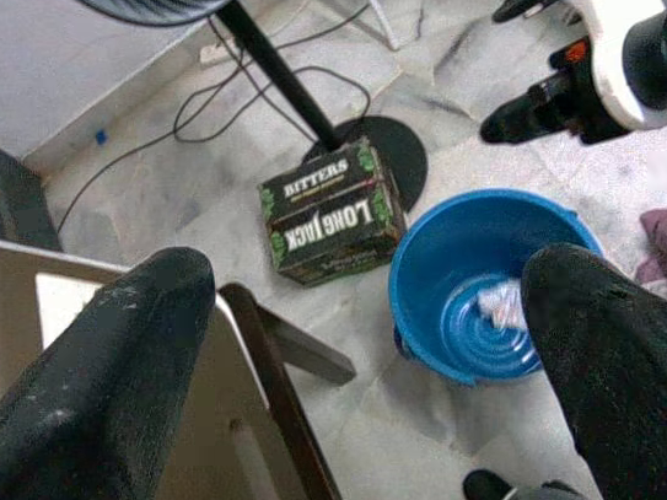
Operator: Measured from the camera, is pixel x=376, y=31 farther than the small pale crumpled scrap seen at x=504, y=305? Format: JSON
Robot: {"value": true}
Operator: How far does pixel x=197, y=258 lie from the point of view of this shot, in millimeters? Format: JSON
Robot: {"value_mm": 96}
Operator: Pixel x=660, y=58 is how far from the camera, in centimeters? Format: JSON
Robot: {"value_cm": 23.4}
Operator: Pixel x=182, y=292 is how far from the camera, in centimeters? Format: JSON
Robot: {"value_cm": 8.4}
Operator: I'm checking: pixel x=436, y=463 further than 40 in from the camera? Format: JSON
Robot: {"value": false}
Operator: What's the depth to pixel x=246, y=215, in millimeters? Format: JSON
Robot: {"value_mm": 1073}
